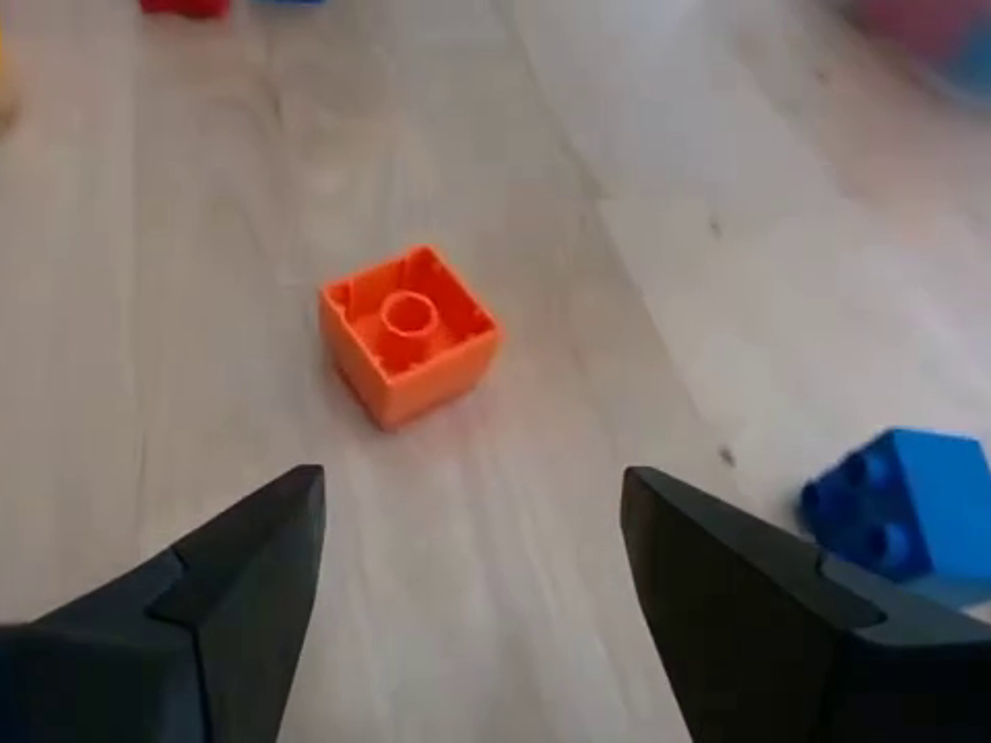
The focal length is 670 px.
With the orange block located at (409, 329) held still, would the gripper need to move right to line up with it? Answer: No
Would the gripper fingertips undershoot the orange block located at (409, 329) given a forward move of 3 cm? Answer: Yes
